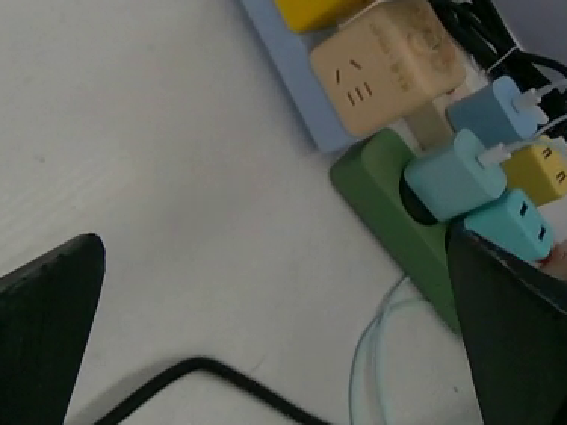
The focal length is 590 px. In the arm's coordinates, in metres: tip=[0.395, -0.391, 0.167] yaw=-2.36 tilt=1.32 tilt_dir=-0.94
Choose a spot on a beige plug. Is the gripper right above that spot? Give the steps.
Beige plug: pixel (392, 59)
Going straight down, the gripper lands at: (109, 318)
Gap right in the image ≈ 0.100 m
Gap up in the image ≈ 0.123 m
Image right, in the arm's axes = (cos(yaw), sin(yaw)) = (cos(-2.36), sin(-2.36)) = (-0.710, -0.704)
Image up, in the arm's axes = (-sin(yaw), cos(yaw)) = (0.704, -0.710)
Move = gap right · image right + gap up · image up = 0.100 · (-0.710, -0.704) + 0.123 · (0.704, -0.710) = (0.016, -0.158) m
Target = tip + move = (0.395, -0.391) + (0.016, -0.158) = (0.411, -0.549) m
Length of the move = √(0.016² + (-0.158)²) = 0.159 m
Lined up (within 0.02 m)? 0.159 ≥ 0.02, so no
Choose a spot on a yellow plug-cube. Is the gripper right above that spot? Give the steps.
Yellow plug-cube: pixel (536, 168)
Going straight down, the gripper lands at: (109, 318)
Gap right in the image ≈ 0.236 m
Gap up in the image ≈ 0.103 m
Image right, in the arm's axes = (cos(yaw), sin(yaw)) = (cos(-2.36), sin(-2.36)) = (-0.710, -0.704)
Image up, in the arm's axes = (-sin(yaw), cos(yaw)) = (0.704, -0.710)
Move = gap right · image right + gap up · image up = 0.236 · (-0.710, -0.704) + 0.103 · (0.704, -0.710) = (-0.095, -0.239) m
Target = tip + move = (0.395, -0.391) + (-0.095, -0.239) = (0.300, -0.630) m
Length of the move = √((-0.095)² + (-0.239)²) = 0.257 m
Lined up (within 0.02 m)? 0.257 ≥ 0.02, so no
